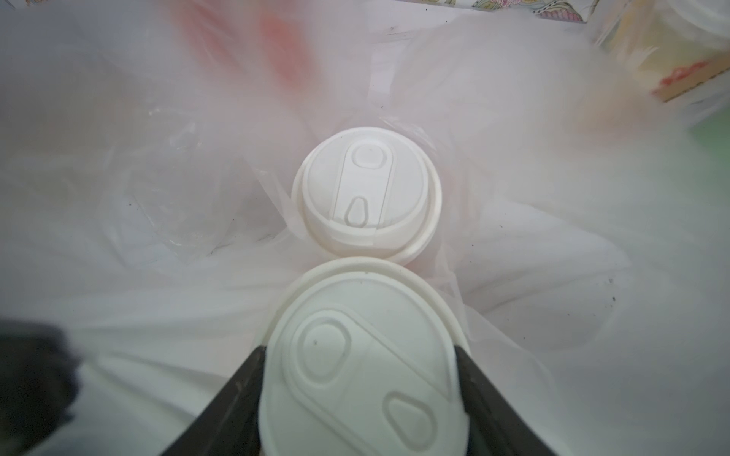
What is the depth value of pixel (564, 45) in cm? Answer in a sentence.
=> In this image, the depth of pixel (564, 45) is roughly 42.3 cm.
What is the depth value of pixel (658, 181) in cm? Answer in a sentence.
=> In this image, the depth of pixel (658, 181) is roughly 32.4 cm.
What is the depth value of pixel (589, 307) in cm? Answer in a sentence.
=> In this image, the depth of pixel (589, 307) is roughly 27.7 cm.
What is the depth value of pixel (563, 199) in cm? Answer in a sentence.
=> In this image, the depth of pixel (563, 199) is roughly 32.3 cm.
What is the depth value of pixel (75, 330) in cm? Answer in a sentence.
=> In this image, the depth of pixel (75, 330) is roughly 29.1 cm.
What is the depth value of pixel (626, 65) in cm? Answer in a sentence.
=> In this image, the depth of pixel (626, 65) is roughly 25.2 cm.
